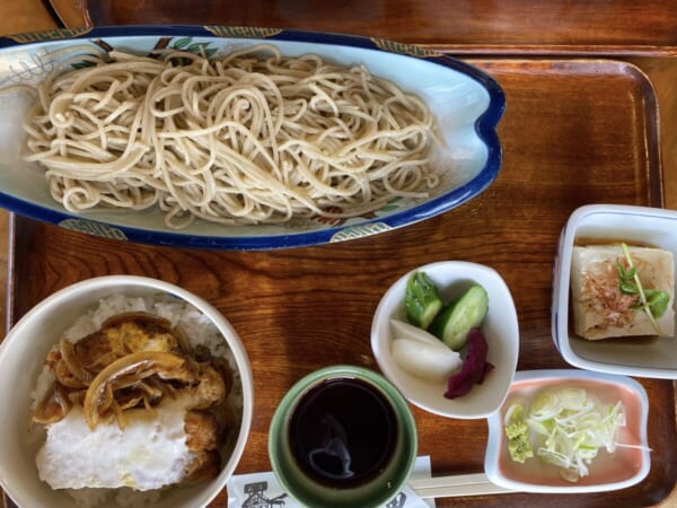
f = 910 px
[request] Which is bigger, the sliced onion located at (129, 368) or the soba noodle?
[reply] soba noodle
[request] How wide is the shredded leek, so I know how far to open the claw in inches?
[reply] 2.6
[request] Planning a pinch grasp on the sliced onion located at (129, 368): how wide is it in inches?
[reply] 0.6
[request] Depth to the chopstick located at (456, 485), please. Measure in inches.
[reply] 20.7
